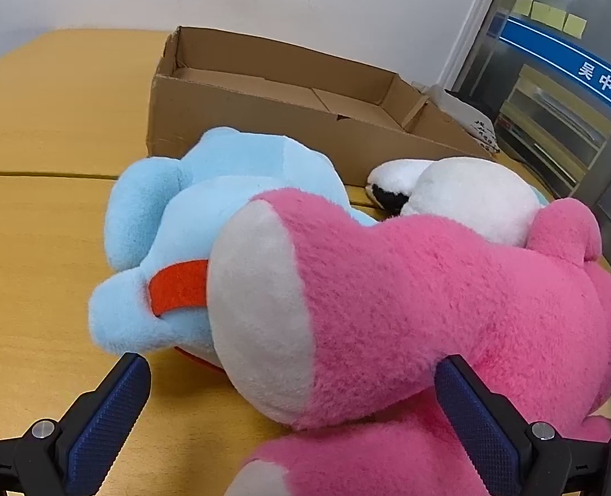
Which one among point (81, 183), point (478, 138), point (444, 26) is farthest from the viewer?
point (444, 26)

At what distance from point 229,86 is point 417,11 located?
2.742 ft

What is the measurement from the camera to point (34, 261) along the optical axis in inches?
7.90

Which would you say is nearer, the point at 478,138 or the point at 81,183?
the point at 81,183

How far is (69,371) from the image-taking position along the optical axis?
157 millimetres

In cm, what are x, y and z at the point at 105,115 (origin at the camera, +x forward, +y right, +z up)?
(37.2, -25.5, 17.3)

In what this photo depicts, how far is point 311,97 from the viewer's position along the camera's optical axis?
609mm

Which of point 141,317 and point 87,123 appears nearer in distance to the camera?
point 141,317

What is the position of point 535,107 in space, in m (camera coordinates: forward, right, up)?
(0.911, 0.776, 0.478)

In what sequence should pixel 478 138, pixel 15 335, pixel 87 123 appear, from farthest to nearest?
pixel 478 138
pixel 87 123
pixel 15 335

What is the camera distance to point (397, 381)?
0.111 m

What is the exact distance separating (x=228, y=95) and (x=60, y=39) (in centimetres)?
75.9

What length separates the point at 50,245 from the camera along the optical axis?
21.6cm

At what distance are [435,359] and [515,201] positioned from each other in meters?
0.201

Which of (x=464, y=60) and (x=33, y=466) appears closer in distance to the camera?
(x=33, y=466)

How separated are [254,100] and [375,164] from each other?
0.520ft

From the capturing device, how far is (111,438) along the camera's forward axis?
0.075 metres

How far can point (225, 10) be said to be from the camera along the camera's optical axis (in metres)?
0.824

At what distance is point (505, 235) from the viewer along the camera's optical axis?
242 mm

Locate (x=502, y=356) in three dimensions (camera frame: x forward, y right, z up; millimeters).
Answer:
(129, 86, -47)

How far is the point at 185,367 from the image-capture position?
18.7 cm

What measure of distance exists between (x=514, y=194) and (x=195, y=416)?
28.6 cm

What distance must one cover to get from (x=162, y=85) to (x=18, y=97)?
33.4cm
